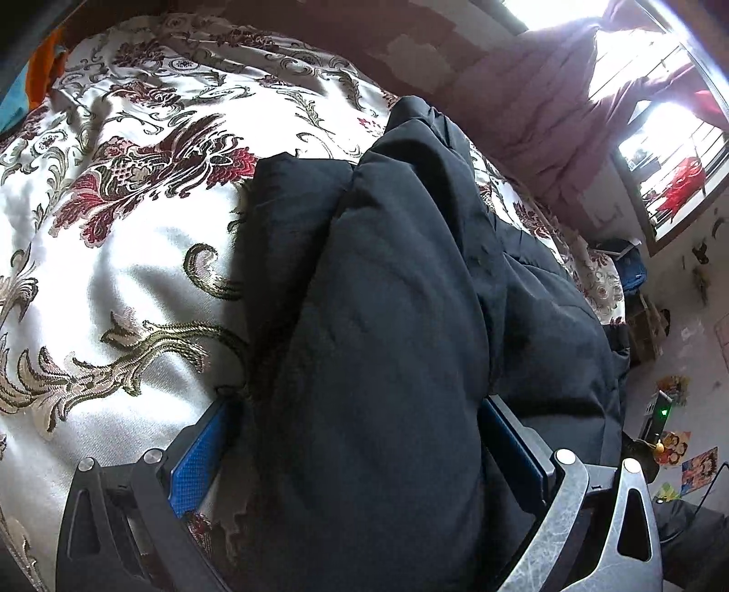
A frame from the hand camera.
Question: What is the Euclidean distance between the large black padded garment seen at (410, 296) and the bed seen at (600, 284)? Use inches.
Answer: 48.0 in

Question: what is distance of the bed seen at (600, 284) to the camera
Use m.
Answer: 0.827 m

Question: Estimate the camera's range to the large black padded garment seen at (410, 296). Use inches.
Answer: 3.4 in

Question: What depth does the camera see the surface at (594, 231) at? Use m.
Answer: 0.966 m

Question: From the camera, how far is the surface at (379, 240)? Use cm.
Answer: 9.2 cm

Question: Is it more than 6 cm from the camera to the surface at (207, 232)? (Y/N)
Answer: Y

